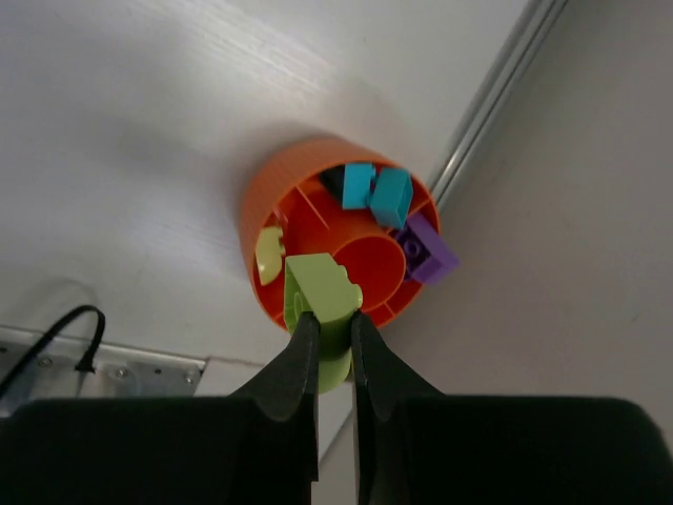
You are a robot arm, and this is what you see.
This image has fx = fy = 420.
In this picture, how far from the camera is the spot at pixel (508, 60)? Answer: around 15.1 inches
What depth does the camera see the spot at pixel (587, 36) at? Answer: around 14.9 inches
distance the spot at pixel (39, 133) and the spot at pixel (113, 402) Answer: around 12.7 inches
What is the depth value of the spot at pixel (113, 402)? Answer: around 1.3 inches
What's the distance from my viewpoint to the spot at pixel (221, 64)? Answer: around 11.8 inches
